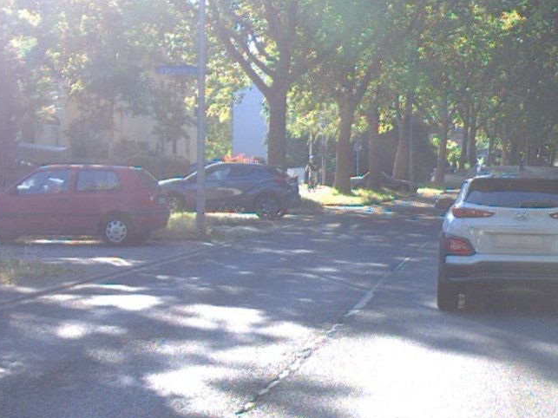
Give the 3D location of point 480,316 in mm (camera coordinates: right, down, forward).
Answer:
(2113, 1092, 14729)

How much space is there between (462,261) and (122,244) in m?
12.6

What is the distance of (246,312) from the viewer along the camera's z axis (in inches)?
600

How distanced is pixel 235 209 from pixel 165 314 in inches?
831

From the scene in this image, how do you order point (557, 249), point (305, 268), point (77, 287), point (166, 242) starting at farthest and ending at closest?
1. point (166, 242)
2. point (305, 268)
3. point (77, 287)
4. point (557, 249)

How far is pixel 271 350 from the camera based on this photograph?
12174mm

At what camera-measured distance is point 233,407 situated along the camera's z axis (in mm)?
9210

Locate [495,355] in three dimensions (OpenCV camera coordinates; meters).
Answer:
(1.79, 1.17, 11.58)

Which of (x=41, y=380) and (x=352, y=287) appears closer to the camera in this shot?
(x=41, y=380)

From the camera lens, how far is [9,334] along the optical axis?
1326cm

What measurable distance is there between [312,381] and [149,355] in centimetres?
206

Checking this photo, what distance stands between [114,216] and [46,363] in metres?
15.2

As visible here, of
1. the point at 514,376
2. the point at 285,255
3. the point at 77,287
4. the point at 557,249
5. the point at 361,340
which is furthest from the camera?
the point at 285,255

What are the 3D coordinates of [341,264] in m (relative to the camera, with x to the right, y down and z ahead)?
(1.01, 0.85, 23.00)

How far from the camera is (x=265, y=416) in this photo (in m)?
8.91

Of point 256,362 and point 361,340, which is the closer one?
point 256,362

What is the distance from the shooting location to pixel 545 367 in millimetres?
10868

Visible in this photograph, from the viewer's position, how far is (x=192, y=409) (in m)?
9.25

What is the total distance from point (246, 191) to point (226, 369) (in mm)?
28844

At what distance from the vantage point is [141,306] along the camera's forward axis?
51.7 ft

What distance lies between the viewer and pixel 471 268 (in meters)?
14.4

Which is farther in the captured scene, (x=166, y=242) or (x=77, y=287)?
(x=166, y=242)

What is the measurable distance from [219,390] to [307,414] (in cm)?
107
